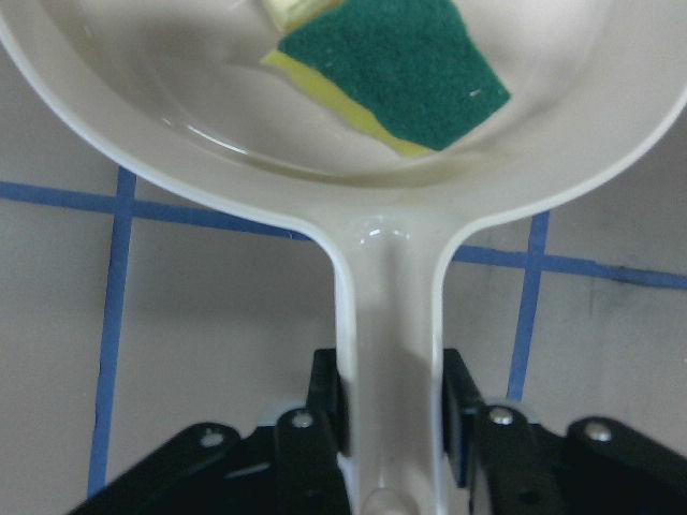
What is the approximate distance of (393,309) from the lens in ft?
0.457

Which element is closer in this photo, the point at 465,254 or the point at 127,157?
the point at 127,157

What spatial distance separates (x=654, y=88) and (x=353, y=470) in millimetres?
145

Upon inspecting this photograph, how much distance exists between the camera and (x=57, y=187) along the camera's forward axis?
274 mm

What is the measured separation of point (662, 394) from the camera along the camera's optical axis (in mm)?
310

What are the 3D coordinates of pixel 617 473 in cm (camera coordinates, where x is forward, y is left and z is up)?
(9.4, -5.0, -4.1)

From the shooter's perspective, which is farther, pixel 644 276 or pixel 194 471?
pixel 644 276

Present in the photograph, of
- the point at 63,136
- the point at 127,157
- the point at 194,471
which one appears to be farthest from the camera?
the point at 63,136

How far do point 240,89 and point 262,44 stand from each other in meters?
0.018

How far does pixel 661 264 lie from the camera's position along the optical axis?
0.303 metres

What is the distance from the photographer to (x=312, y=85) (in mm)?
174

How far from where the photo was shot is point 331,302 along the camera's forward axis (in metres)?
0.290

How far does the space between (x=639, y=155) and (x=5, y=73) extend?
0.304m

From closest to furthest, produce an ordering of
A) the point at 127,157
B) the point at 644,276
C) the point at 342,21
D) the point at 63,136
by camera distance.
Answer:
the point at 127,157 < the point at 342,21 < the point at 63,136 < the point at 644,276

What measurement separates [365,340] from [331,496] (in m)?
0.056

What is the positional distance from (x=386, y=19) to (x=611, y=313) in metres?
0.230

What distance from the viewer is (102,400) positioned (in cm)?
28.5

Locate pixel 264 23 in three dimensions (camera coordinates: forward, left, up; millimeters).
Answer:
(177, 31, 83)

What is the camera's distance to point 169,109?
174 millimetres

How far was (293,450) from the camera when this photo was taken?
0.311 ft

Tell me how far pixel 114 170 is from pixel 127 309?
0.078 meters

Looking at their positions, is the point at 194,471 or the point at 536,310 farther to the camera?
the point at 536,310

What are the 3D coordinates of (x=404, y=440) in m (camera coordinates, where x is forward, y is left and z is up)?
(0.134, -0.014, -0.049)
